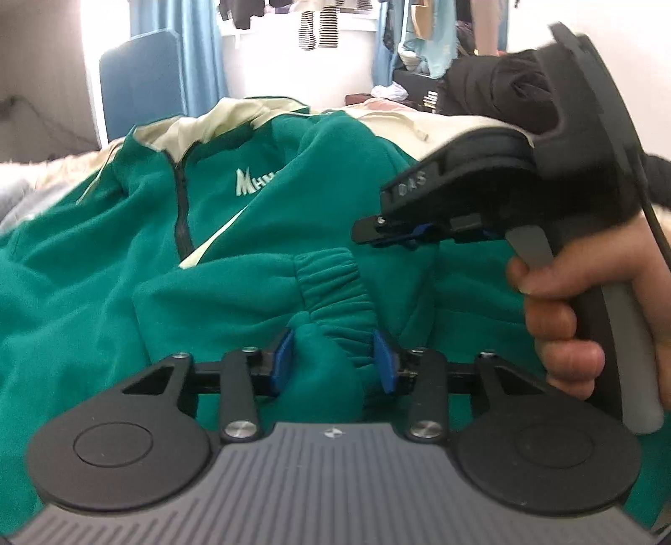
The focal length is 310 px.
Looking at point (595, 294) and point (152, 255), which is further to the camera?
point (152, 255)

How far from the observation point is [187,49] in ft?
4.821

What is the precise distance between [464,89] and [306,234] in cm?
64.0

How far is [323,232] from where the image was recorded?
233 mm

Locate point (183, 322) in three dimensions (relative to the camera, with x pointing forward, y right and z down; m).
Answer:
(0.170, -0.088, 0.035)

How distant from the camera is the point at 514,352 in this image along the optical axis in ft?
0.539

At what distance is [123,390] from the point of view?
0.229ft

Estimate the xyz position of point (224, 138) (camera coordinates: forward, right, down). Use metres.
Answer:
(0.373, -0.141, -0.162)

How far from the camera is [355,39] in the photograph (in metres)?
1.954

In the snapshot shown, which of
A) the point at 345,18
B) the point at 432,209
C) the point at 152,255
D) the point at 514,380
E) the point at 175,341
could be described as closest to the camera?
the point at 514,380

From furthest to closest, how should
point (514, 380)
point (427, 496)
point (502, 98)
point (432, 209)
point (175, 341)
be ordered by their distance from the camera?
1. point (502, 98)
2. point (175, 341)
3. point (432, 209)
4. point (514, 380)
5. point (427, 496)

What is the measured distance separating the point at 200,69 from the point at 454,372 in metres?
2.168

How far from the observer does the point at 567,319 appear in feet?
0.336

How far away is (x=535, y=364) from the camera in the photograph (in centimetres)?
15.3

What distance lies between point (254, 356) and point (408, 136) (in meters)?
0.367

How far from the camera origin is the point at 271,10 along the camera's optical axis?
3.908 feet

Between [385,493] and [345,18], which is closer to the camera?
[385,493]

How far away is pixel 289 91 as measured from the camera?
2059mm

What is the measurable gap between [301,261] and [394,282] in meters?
0.056

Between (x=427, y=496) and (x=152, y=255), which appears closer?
(x=427, y=496)

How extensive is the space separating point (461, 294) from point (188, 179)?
0.320 metres

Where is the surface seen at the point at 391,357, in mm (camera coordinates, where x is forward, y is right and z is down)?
(107, 21, 33)

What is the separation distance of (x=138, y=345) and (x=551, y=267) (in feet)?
0.755
